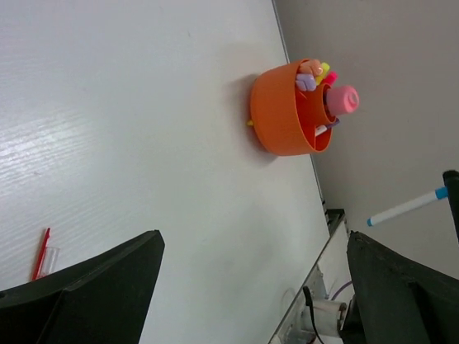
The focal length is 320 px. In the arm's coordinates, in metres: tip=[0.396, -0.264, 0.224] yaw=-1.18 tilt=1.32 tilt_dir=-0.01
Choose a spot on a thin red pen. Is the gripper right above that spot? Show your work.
Thin red pen: pixel (47, 231)
Where the gripper would land: (44, 254)
Gap right in the image ≈ -0.002 m
Gap up in the image ≈ 0.019 m
Image right, in the arm's axes = (cos(yaw), sin(yaw)) = (cos(-1.18), sin(-1.18)) = (0.381, -0.925)
Image up, in the arm's axes = (-sin(yaw), cos(yaw)) = (0.925, 0.381)
Move = gap right * image right + gap up * image up = -0.002 * (0.381, -0.925) + 0.019 * (0.925, 0.381) = (0.017, 0.009) m
Target = tip + move = (0.396, -0.264) + (0.017, 0.009) = (0.413, -0.255) m
Length of the move = sqrt(0.017^2 + 0.009^2) = 0.019 m
Lined up (within 0.02 m)? 0.019 < 0.02, so yes
